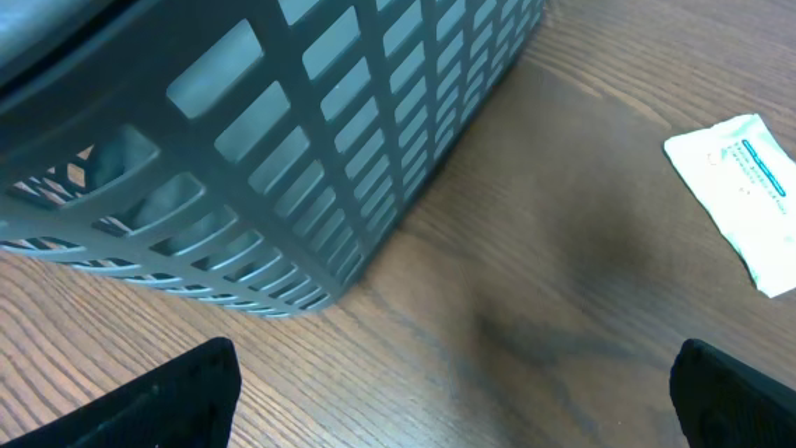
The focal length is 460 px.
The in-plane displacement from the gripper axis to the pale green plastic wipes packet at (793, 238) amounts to 0.238 m right and 0.087 m down.
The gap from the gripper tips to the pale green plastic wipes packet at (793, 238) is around 0.323 m.
